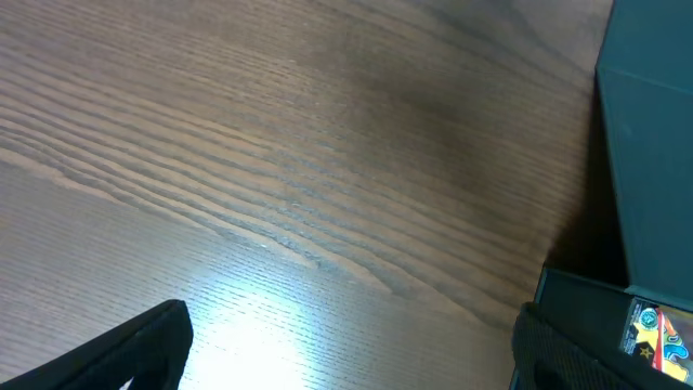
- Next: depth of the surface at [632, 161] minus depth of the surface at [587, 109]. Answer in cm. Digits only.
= -4.0
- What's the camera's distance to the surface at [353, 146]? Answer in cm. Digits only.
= 27.1
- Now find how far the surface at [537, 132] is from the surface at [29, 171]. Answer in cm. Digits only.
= 39.0
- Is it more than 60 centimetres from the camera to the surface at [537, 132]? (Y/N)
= N
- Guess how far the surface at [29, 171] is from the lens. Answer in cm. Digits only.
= 26.1
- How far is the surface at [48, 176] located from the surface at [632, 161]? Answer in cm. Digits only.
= 42.1
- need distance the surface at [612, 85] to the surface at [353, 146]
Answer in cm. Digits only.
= 20.9
